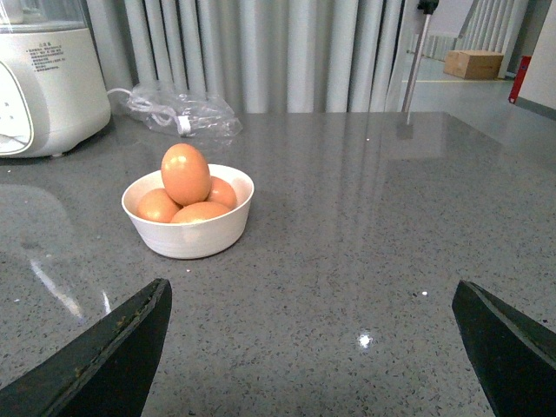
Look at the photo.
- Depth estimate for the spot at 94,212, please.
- Approximately 15.2 inches.
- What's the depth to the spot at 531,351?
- Roughly 2.9 inches.
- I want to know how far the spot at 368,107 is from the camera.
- The spot at 368,107 sits about 29.6 inches away.
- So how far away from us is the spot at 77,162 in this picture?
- Around 20.2 inches.
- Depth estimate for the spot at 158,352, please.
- About 3.6 inches from the camera.
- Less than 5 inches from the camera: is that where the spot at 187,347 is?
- nope
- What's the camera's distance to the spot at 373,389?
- The camera is 8.1 inches from the spot at 373,389.
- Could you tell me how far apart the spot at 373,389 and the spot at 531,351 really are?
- Best guess: 6.1 inches.
